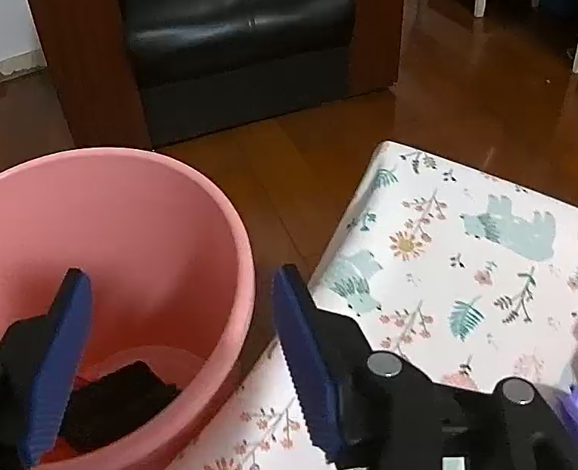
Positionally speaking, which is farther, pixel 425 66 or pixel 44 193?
pixel 425 66

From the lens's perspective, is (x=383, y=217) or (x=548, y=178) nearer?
(x=383, y=217)

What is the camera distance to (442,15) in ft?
5.476

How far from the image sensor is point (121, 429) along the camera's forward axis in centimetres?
31.8

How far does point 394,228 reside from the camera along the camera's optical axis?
286 millimetres

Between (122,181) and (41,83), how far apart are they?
139.7 cm

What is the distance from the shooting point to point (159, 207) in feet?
0.979

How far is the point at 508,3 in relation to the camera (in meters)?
1.768

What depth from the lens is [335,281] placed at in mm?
256

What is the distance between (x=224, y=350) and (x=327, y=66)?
1.045 meters

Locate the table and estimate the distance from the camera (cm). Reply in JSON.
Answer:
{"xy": [454, 253], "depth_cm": 27.5}

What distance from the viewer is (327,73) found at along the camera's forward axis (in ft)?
3.740

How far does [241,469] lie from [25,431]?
155mm

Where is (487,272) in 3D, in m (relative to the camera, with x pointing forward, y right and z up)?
(0.266, 0.122, -0.026)

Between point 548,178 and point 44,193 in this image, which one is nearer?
point 44,193

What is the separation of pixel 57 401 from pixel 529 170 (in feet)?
3.900

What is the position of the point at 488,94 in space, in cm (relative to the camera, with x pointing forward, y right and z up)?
(127.5, 62.0, 38.8)

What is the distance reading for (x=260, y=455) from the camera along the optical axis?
0.654 ft
